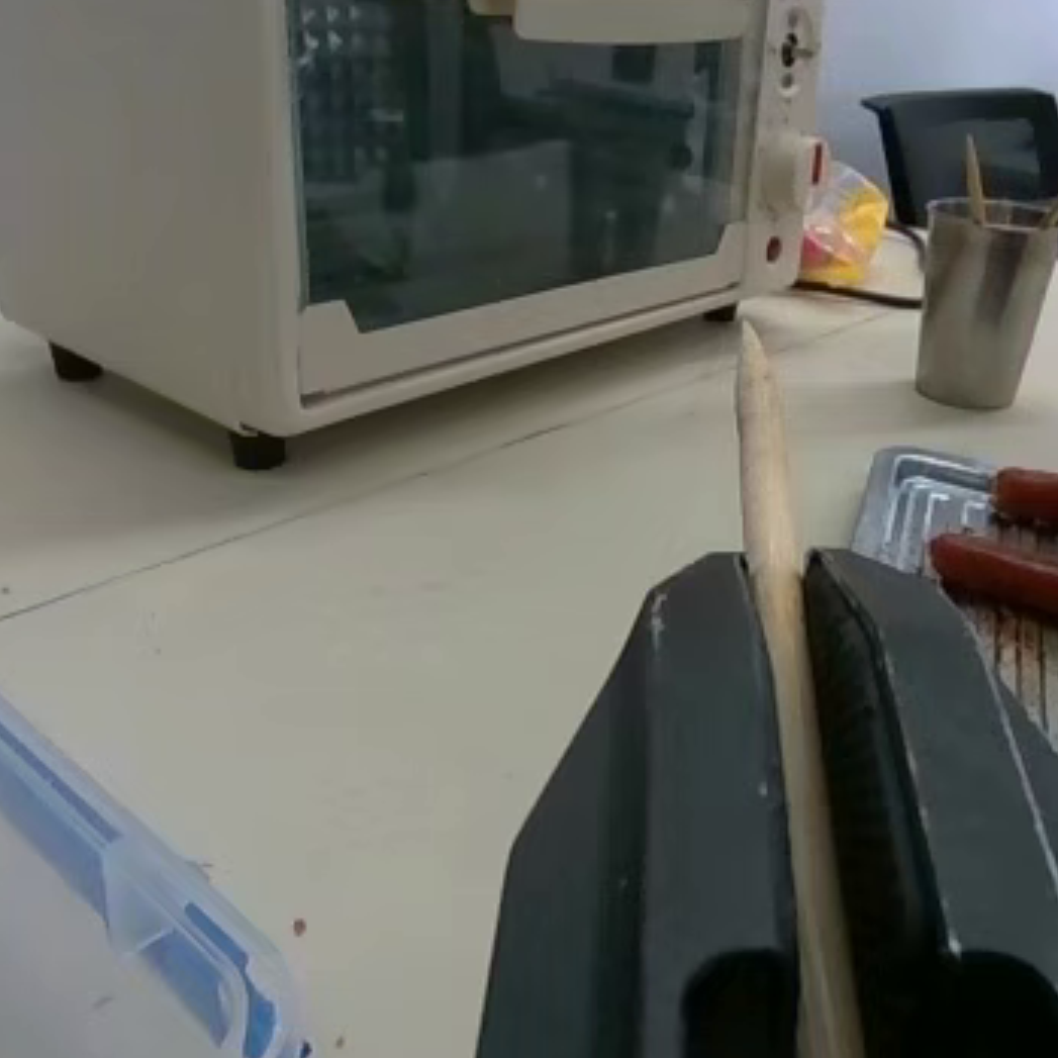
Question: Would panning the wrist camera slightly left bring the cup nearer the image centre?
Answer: no

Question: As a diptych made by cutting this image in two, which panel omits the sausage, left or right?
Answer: left

